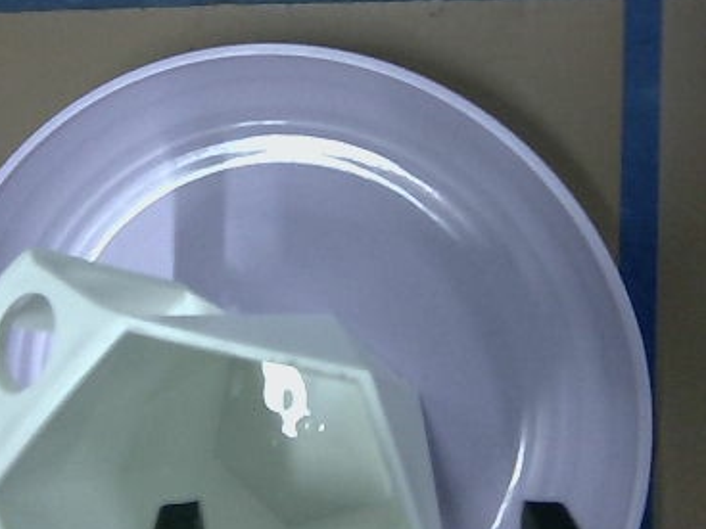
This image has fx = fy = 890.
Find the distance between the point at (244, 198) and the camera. approximately 25.6 centimeters
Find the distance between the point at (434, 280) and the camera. approximately 25.0 centimeters
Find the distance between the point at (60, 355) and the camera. approximately 17.3 centimeters
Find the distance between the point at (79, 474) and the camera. approximately 19.2 centimeters
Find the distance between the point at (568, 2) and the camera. approximately 24.7 centimeters
